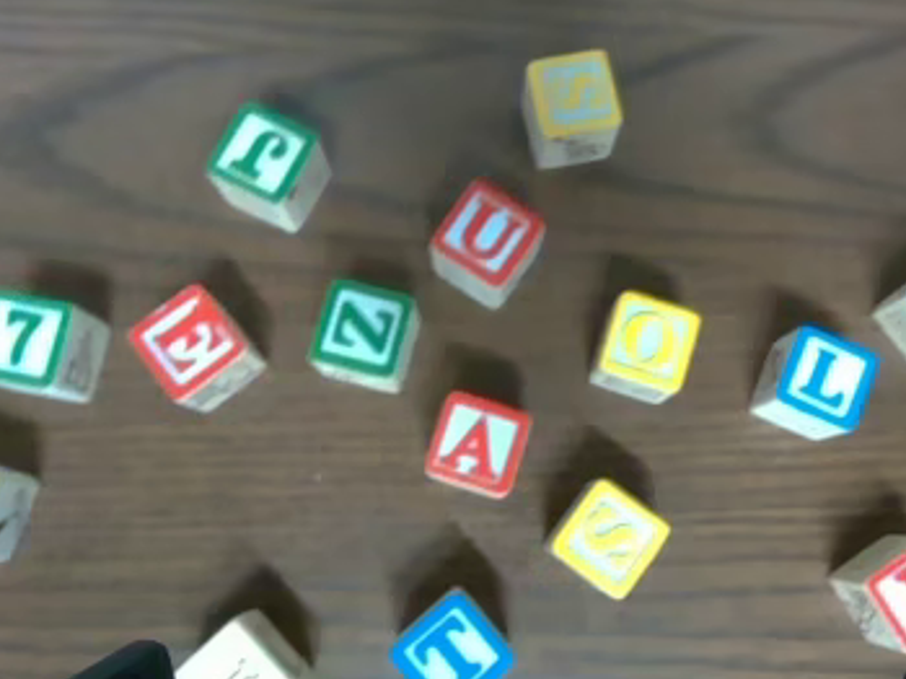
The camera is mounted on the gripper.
If the arm picks up the yellow block near (612, 535) and sets it down on the pale block near (244, 669), is its sideways motion in the image rightward?
no

Turn the image upside down: which of the pale block near (244, 669) or the yellow block near (612, 535) would now appear higher?
the pale block

Should I tell a person facing the camera to turn to their left from the pale block near (244, 669) to find the yellow block near (612, 535)?
yes

